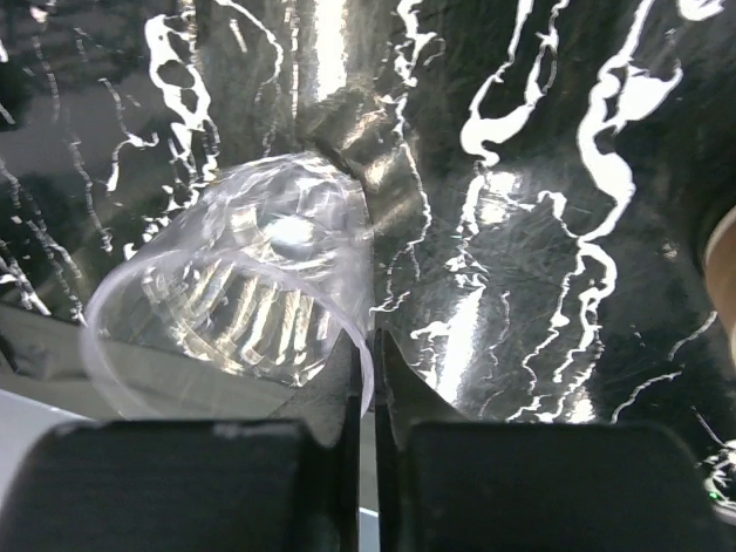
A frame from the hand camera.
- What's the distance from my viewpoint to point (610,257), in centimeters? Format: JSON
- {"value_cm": 18.1}
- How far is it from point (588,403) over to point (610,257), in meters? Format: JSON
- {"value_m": 0.089}
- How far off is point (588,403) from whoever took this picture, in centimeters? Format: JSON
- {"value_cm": 22.9}
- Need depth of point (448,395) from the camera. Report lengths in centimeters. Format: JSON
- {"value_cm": 25.5}
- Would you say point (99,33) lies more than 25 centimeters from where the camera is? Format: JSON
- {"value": false}
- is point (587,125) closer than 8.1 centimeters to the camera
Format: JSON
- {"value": false}
